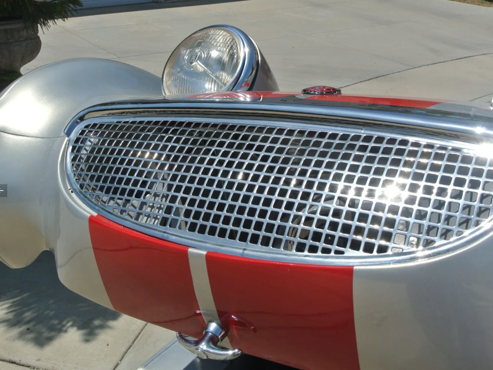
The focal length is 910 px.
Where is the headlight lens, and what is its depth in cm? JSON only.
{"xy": [211, 63], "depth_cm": 171.1}
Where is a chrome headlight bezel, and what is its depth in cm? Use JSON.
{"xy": [242, 69], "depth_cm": 168.2}
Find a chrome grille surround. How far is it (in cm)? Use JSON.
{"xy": [293, 186], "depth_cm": 123.1}
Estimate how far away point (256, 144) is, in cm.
129.4
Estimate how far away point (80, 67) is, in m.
1.69
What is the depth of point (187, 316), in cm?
129.7
